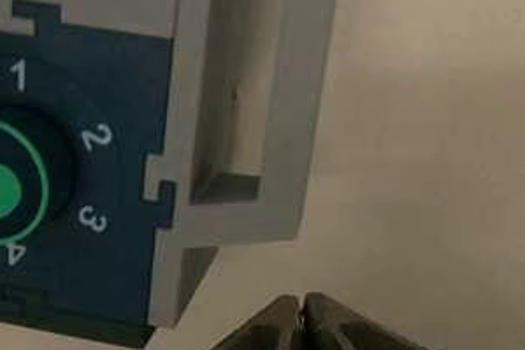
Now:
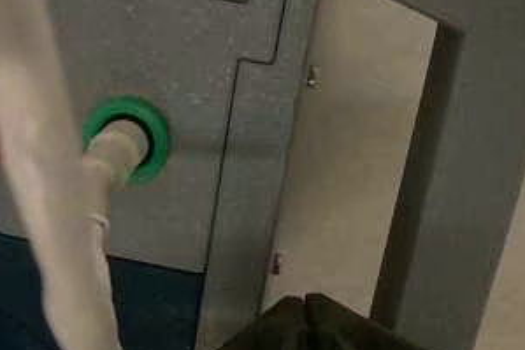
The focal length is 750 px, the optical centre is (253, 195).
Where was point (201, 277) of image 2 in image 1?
[171, 41]
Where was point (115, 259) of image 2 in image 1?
[124, 34]
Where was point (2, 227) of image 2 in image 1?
[63, 20]
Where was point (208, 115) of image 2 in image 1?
out of view
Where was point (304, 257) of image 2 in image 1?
[260, 101]
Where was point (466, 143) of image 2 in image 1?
out of view
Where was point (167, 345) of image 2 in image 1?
[154, 85]
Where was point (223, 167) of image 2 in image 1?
out of view
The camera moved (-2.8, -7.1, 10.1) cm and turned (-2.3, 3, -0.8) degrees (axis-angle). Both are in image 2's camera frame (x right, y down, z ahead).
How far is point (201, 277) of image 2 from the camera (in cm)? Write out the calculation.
Same point in image 1: (171, 41)
Lens distortion: small
Corrected for the turn = (171, 41) rotated by (2.3, -3, 0.8) degrees = (132, 7)
Disparity in y = 7 - 277 = -270 px
Pixels from centre = 7 - 195 = -188 px
Depth = (focal length · move down - pixels from centre · move ahead) / disparity = (750 · (-7.1) - (-188) · 10.1) / (-270) = (-5325 - (-1898.8)) / (-270) = -3426.2 / (-270) = 12.7 cm
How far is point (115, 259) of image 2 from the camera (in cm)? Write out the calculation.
Same point in image 1: (124, 34)
Lens distortion: small
Corrected for the turn = (124, 34) rotated by (2.3, -3, 0.8) degrees = (84, -2)
Disparity in y = -2 - 259 = -261 px
Pixels from centre = -2 - 195 = -197 px
Depth = (focal length · move down - pixels from centre · move ahead) / disparity = (750 · (-7.1) - (-197) · 10.1) / (-261) = (-5325 - (-1989.7)) / (-261) = -3335.3 / (-261) = 12.8 cm
